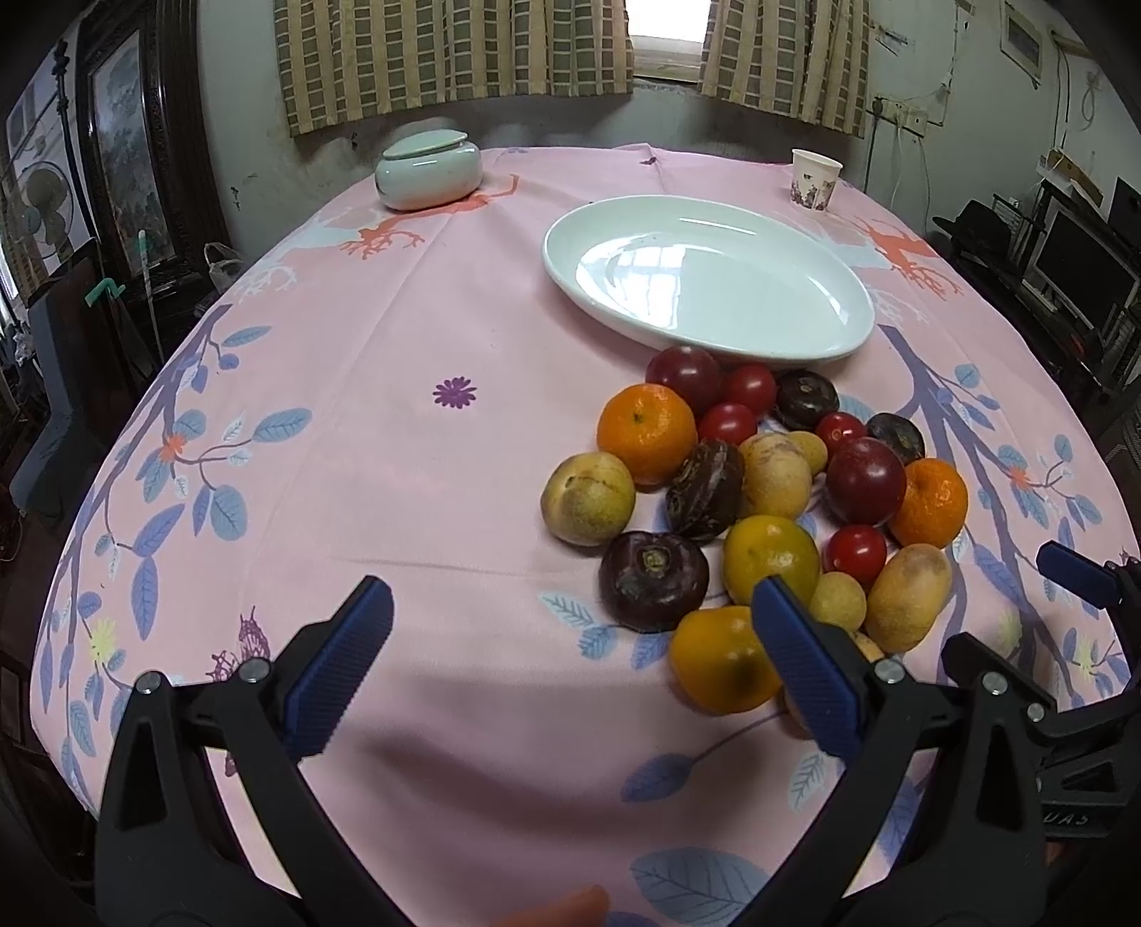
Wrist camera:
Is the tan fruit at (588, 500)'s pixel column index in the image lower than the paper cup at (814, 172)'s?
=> Yes
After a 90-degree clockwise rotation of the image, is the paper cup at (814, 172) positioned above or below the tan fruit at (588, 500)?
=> Below
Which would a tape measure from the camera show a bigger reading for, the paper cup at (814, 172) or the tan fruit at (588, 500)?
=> The paper cup
